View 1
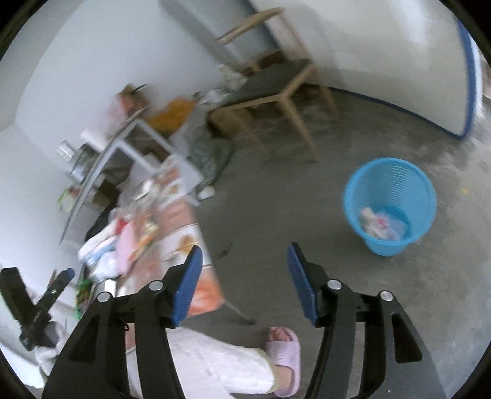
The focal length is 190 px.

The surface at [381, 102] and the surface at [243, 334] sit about 133 cm from each other.
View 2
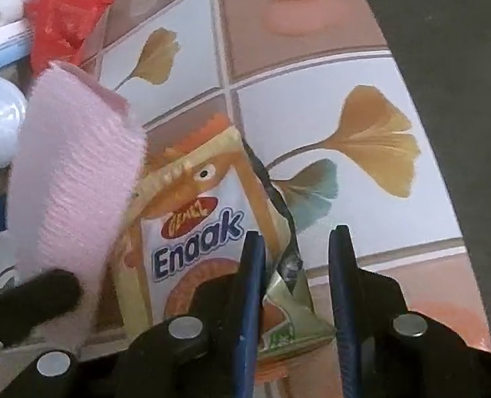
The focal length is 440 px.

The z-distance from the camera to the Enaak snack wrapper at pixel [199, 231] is 15 cm.
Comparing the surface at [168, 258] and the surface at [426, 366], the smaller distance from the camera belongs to the surface at [426, 366].
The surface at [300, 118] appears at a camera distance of 17 cm.
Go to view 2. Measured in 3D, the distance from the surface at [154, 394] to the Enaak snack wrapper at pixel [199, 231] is 8 cm.
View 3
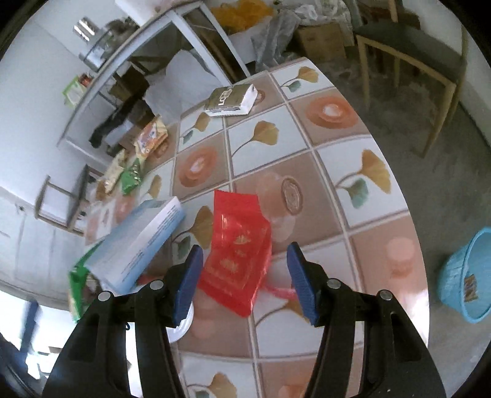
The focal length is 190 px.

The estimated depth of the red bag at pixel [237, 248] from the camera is 17 cm.
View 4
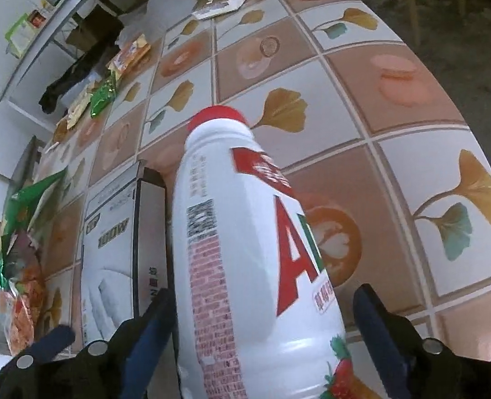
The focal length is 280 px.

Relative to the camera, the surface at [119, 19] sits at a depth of 122 cm.
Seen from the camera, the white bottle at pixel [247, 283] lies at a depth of 9 cm.
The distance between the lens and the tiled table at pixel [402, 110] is 15 cm.
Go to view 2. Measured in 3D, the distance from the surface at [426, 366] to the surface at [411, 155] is 11 cm.
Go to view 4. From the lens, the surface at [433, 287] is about 10 cm away.
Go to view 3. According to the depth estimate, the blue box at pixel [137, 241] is 16 cm from the camera.
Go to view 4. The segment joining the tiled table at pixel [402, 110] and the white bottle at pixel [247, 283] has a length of 14 cm.
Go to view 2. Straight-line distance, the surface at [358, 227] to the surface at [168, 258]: 7 cm.
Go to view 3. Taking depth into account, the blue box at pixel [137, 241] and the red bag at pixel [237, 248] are 10 cm apart.
